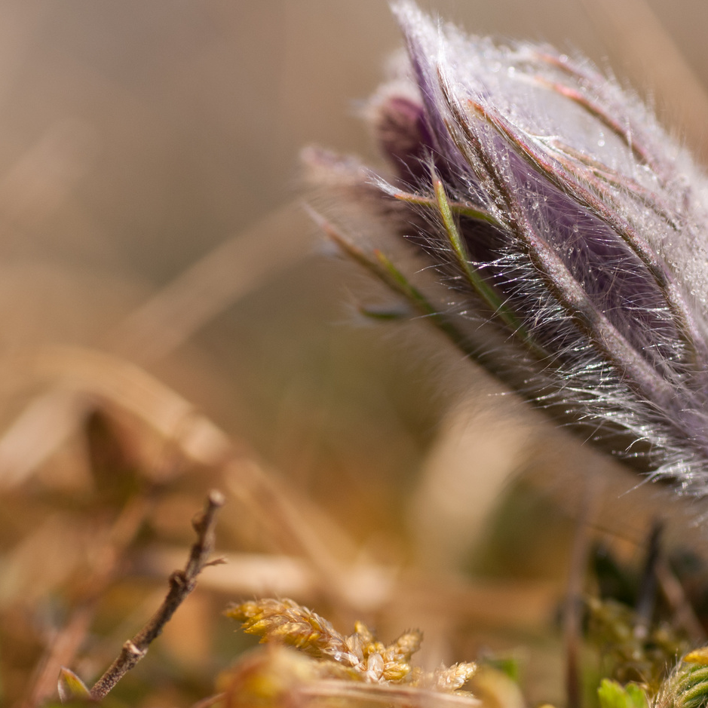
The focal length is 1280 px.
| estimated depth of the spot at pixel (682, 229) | 3.1 inches |
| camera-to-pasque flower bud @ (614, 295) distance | 3.1 inches |
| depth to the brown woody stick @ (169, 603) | 3.0 inches |
